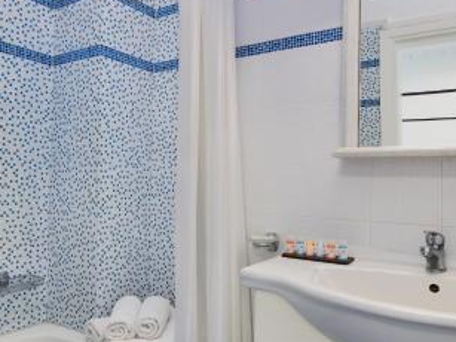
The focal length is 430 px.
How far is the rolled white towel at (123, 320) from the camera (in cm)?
158.9
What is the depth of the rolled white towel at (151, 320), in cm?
162.7
